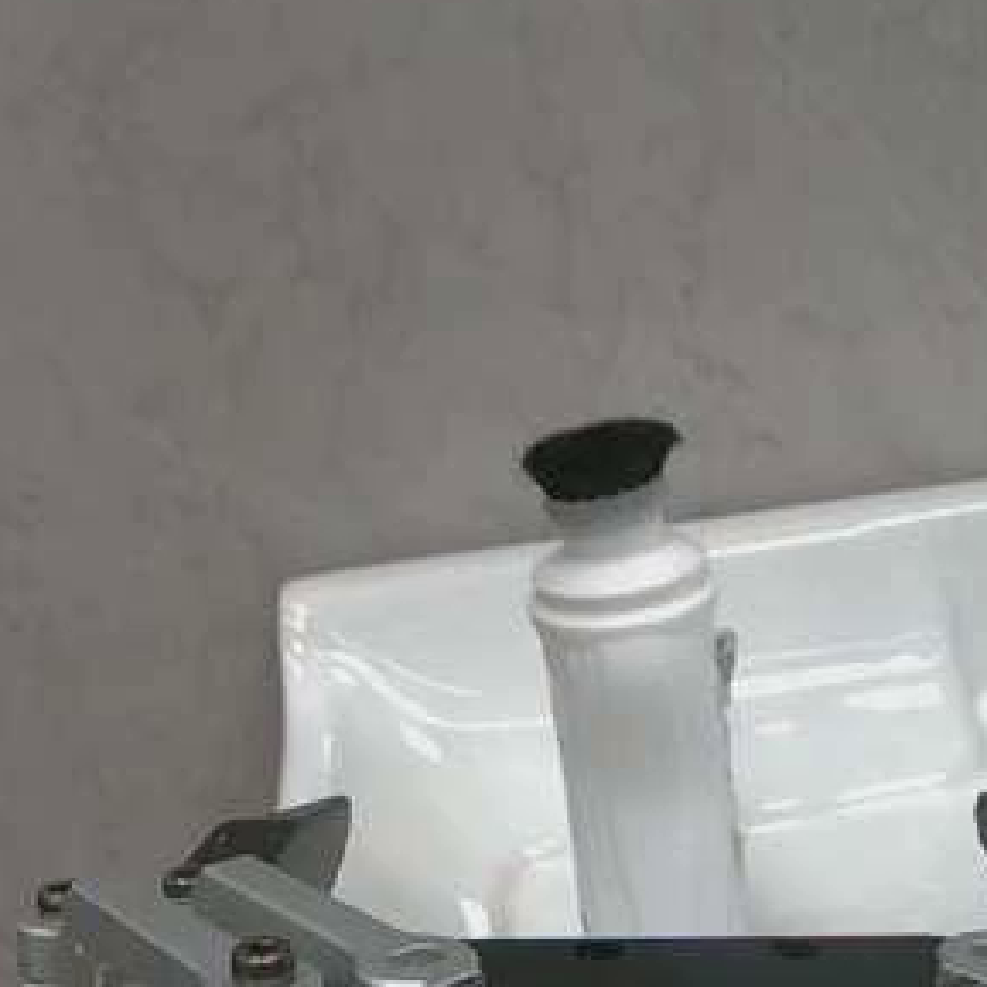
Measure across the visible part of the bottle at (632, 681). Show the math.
Actual size ≈ 3.9 cm
Edges: (551, 695), (733, 665)
Size in the image = sqrt((733 - 551)^2 + (695 - 665)^2) = 184 px
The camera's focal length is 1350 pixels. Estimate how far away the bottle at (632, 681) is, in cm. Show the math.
Distance from the camera = focal length * actual size / size in the image = 1350 * 3.9 / 184 = 28.6 cm
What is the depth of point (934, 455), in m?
0.464
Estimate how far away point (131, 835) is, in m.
0.462
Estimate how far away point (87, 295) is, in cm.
40.5
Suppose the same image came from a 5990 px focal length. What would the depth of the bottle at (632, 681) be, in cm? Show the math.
Distance from the camera = focal length * actual size / size in the image = 5990 * 3.9 / 184 = 127.0 cm
